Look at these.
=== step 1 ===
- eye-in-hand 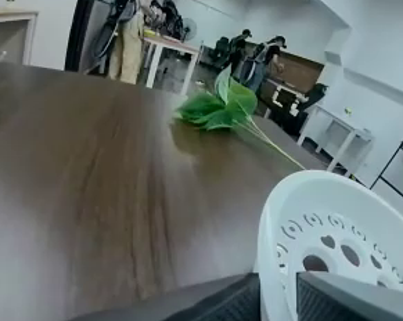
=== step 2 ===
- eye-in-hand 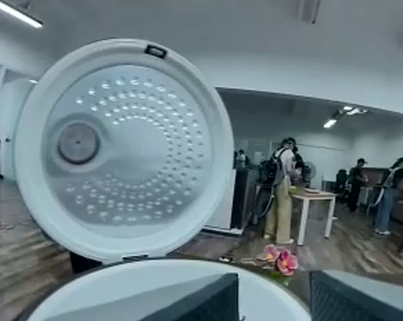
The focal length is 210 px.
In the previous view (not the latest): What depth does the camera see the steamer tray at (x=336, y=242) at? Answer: 14.6 cm.
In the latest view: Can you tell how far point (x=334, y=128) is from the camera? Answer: 441.6 cm.
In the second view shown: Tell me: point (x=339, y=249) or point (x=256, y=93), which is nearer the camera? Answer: Point (x=339, y=249).
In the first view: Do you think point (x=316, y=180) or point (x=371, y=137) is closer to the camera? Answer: Point (x=316, y=180).
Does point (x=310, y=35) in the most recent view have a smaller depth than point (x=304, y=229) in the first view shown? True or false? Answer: False.
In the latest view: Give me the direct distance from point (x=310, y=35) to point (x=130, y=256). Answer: 343.2 cm.
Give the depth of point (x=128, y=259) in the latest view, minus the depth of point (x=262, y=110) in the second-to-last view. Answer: -375.8 cm.
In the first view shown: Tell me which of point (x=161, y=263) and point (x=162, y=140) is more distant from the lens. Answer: Point (x=162, y=140).
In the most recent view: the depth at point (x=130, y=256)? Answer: 24.4 cm.
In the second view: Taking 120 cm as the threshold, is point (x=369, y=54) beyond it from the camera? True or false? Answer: True.
